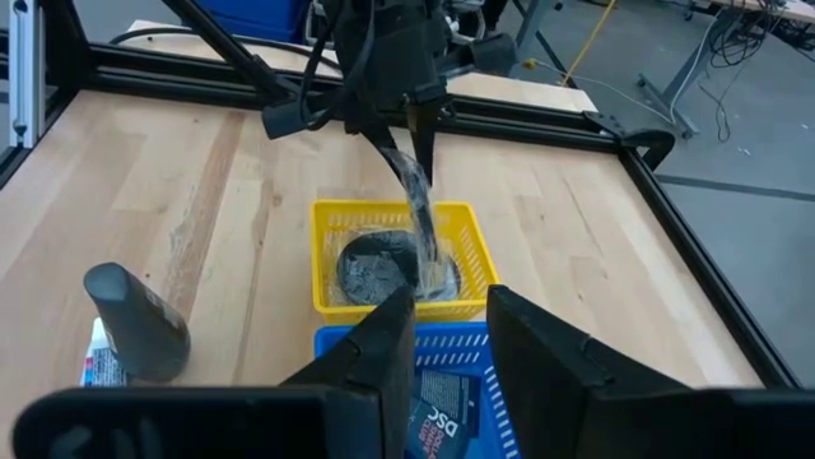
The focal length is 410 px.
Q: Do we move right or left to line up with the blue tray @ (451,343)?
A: right
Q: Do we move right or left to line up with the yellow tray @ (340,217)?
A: left
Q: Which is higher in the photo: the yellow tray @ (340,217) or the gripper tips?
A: the yellow tray @ (340,217)
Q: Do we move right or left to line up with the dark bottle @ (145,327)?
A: left
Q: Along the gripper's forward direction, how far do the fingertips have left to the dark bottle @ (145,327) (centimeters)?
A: approximately 10.7 cm
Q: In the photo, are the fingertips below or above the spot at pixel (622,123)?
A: below
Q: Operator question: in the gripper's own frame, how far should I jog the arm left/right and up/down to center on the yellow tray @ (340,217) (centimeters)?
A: left by 7.3 cm and down by 6.3 cm
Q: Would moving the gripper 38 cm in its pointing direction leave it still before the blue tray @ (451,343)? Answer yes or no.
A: no
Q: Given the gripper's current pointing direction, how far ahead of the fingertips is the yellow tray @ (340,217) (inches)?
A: approximately 10.2 in
